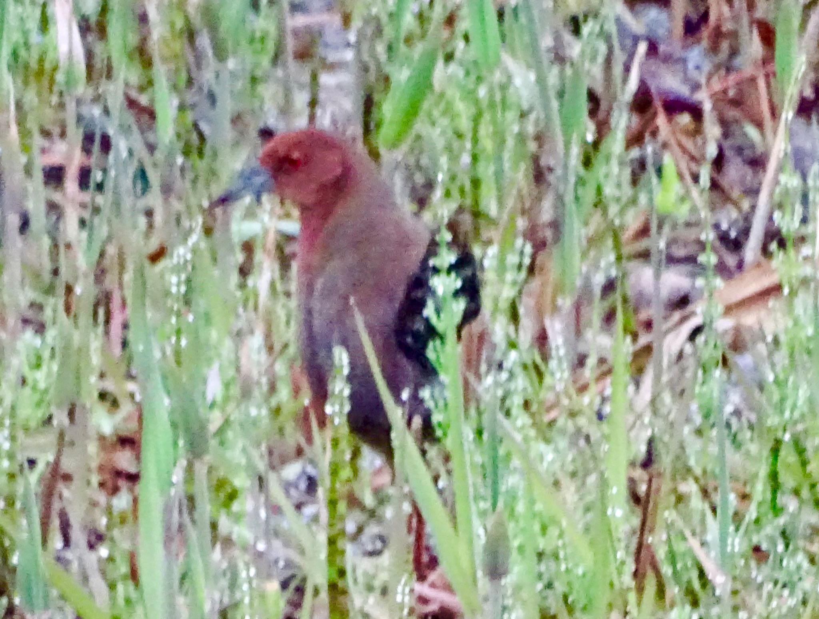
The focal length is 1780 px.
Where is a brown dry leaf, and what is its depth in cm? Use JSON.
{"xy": [685, 323], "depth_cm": 72.6}
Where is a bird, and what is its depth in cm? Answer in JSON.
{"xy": [359, 275], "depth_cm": 65.6}
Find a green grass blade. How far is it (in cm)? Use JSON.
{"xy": [618, 421], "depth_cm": 54.6}
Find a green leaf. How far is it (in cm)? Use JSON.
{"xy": [549, 498], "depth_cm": 53.5}
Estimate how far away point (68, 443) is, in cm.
55.3
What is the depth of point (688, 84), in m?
0.842
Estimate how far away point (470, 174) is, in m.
0.698
